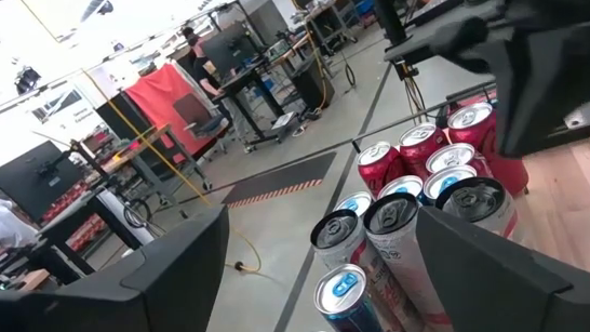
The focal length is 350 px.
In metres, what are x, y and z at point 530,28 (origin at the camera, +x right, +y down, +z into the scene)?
(0.147, -0.086, 0.216)

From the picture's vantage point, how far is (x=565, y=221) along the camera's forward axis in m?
0.443

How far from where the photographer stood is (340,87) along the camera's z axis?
486.1 centimetres

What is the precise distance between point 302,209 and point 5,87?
3.964m

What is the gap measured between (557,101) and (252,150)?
4.668m

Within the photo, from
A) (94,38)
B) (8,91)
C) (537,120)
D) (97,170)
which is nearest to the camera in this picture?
(537,120)

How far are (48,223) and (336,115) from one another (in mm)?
2931

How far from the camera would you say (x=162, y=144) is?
14.937 ft

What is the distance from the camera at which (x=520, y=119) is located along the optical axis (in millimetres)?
222

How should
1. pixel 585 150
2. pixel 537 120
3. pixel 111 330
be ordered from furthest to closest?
1. pixel 585 150
2. pixel 537 120
3. pixel 111 330

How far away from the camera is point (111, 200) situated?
3.130 m

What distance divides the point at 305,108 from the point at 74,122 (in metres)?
3.079

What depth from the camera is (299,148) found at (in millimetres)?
3849

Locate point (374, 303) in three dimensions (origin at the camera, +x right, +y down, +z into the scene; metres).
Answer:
(0.069, 0.120, 0.309)

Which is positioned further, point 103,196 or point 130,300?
point 103,196

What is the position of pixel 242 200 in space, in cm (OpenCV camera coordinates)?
(-53.5, 35.1, 357.1)

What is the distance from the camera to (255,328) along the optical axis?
1928 millimetres

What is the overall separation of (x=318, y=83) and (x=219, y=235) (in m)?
4.520

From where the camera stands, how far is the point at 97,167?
298.6 cm

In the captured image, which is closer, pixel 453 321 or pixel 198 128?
pixel 453 321

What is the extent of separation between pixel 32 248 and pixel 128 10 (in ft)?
11.462

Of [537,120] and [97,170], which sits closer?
[537,120]

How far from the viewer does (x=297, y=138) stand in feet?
13.567
